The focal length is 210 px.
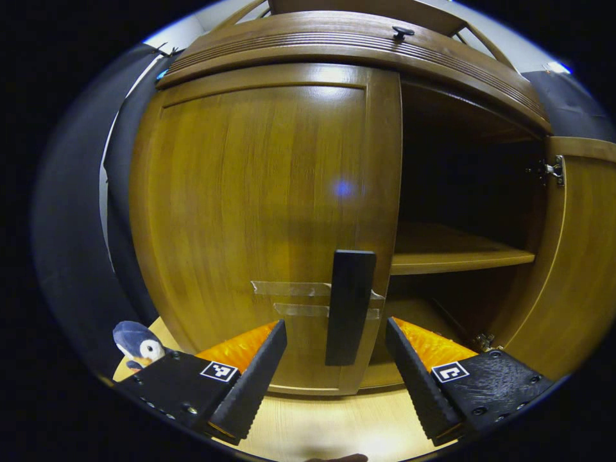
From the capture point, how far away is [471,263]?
0.165m

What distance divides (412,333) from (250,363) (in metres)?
0.096

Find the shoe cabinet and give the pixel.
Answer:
(345,58)

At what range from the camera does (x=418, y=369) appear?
0.206ft

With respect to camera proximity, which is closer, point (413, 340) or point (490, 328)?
point (413, 340)

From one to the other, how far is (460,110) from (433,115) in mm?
47

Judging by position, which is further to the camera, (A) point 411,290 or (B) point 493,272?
(A) point 411,290

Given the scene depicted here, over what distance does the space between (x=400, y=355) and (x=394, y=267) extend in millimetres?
102

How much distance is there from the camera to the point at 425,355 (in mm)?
73

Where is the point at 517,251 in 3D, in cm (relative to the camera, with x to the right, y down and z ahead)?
(29.8, 3.4, 17.9)

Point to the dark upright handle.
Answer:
(349,307)

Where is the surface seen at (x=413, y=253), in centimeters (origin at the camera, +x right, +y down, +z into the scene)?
(11.6, 2.9, 20.4)

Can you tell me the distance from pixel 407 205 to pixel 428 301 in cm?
31.7

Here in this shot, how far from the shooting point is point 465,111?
156 millimetres

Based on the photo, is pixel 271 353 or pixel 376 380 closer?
pixel 271 353

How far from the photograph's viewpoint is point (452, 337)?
0.315 metres

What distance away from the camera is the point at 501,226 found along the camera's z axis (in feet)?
0.770

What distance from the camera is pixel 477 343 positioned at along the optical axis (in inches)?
9.42

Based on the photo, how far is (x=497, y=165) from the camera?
0.231 meters
